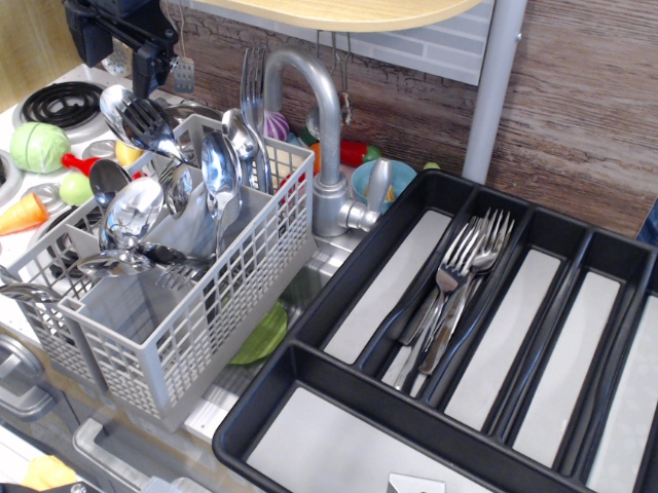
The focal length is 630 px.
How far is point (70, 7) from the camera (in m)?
0.445
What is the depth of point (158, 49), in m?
0.441
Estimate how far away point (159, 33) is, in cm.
42.7
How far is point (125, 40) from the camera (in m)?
0.449
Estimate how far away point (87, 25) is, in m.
0.459
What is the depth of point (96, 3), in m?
0.429
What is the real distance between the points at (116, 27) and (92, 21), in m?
0.024
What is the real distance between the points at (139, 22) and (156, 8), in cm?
1.9
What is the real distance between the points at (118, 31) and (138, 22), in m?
0.026
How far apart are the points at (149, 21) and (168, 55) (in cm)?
2.6
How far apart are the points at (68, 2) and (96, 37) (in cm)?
3.3
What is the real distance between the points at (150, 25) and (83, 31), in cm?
6.5
